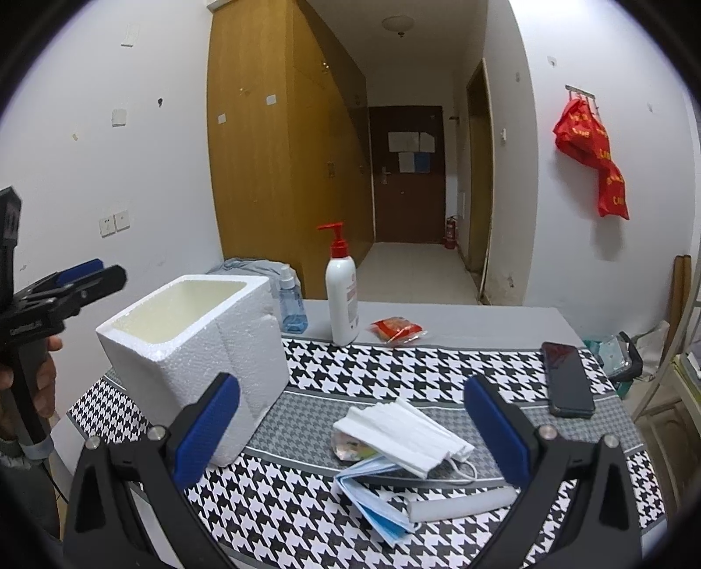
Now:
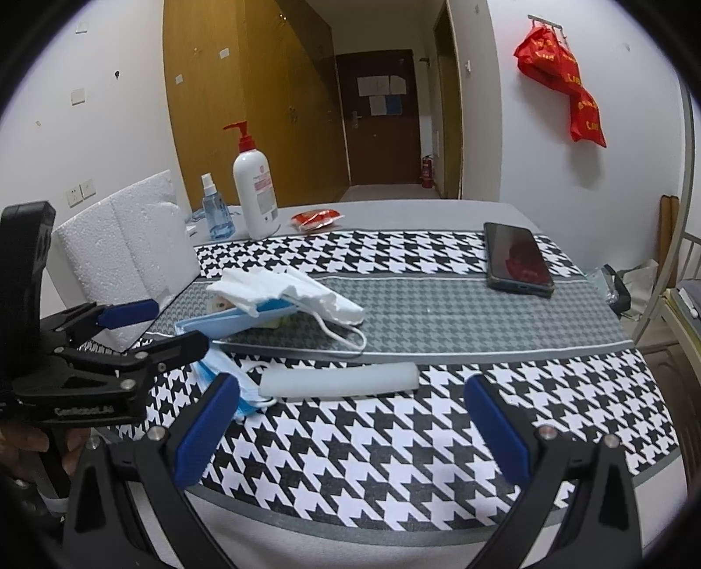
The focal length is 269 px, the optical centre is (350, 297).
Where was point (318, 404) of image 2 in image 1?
[451, 521]
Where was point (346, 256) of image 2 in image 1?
[439, 382]
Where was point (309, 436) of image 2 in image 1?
[449, 543]
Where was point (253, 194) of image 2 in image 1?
[345, 304]
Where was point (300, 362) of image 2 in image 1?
[430, 491]
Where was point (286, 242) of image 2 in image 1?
[373, 354]
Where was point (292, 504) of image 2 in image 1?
out of view
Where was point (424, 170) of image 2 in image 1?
[448, 231]
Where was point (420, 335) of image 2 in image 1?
hidden
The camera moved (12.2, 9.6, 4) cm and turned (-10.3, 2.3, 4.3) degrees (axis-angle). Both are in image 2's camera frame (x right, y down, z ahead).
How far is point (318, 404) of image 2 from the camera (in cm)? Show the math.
Same point in image 1: (451, 521)
Lens distortion: too large to triangulate
Depth ≈ 16.9 cm
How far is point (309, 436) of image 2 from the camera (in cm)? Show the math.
Same point in image 1: (449, 543)
Lens distortion: too large to triangulate
Depth ≈ 15.0 cm
